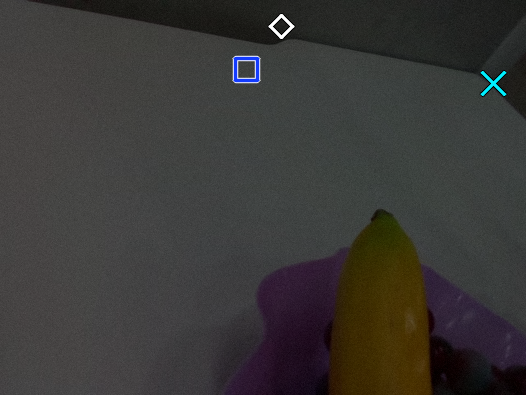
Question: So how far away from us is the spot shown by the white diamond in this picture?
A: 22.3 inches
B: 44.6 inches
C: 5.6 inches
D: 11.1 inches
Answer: A

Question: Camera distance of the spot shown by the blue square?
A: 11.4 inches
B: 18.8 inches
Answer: B

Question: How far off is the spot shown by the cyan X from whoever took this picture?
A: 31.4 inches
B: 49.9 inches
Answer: A

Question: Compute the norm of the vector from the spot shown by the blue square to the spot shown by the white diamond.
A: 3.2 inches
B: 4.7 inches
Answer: B

